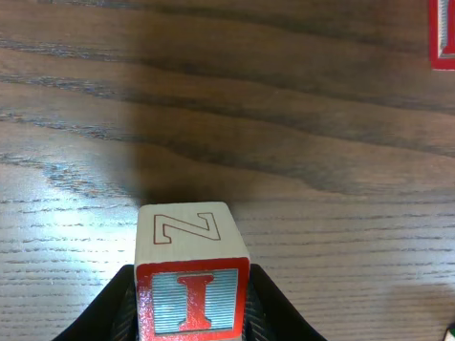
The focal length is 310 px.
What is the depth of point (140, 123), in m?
0.104
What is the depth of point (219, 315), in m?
0.086
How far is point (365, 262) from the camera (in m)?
0.130
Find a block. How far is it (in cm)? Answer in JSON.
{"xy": [191, 252], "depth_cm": 8.1}
